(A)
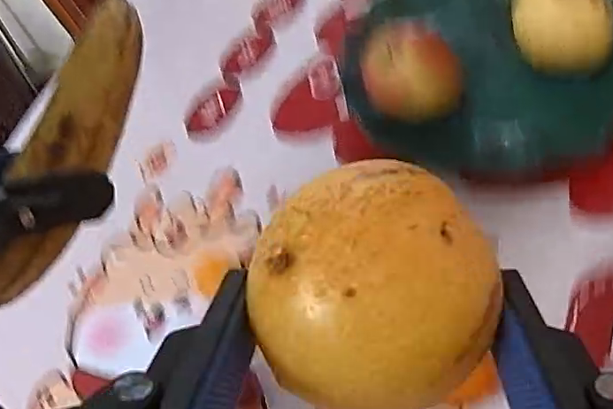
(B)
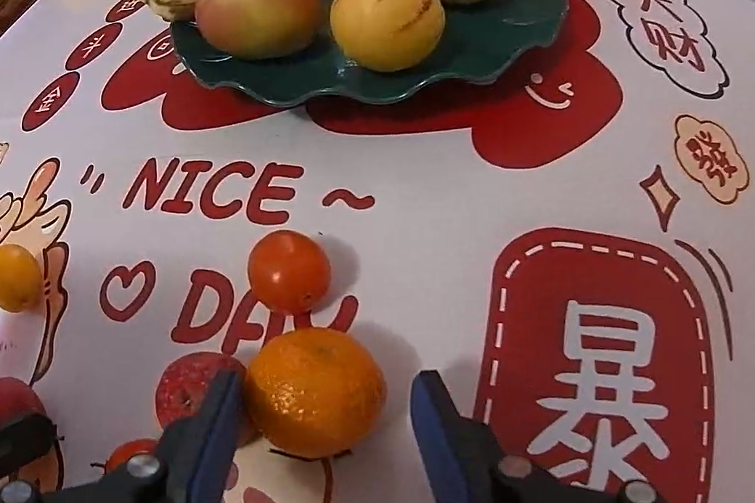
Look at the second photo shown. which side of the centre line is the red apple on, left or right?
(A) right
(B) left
B
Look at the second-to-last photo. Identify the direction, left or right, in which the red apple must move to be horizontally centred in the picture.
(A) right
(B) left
B
